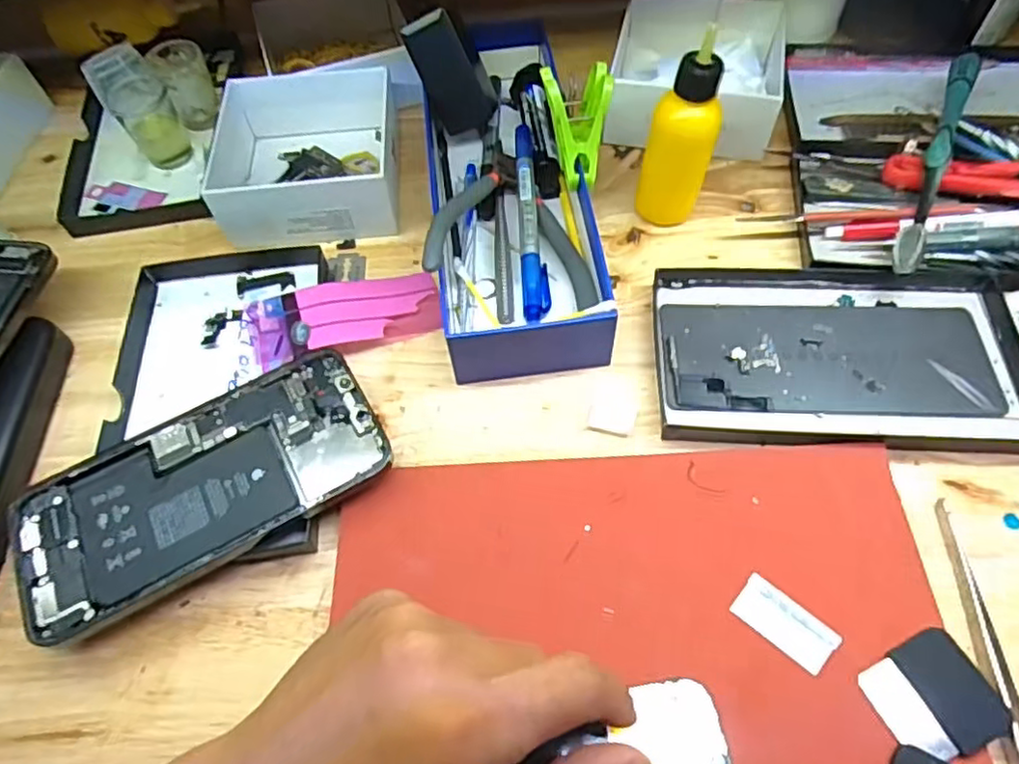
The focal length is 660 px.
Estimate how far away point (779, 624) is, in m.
0.263
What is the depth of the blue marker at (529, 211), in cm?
37.4
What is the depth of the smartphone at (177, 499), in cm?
29.6
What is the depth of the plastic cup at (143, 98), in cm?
40.2
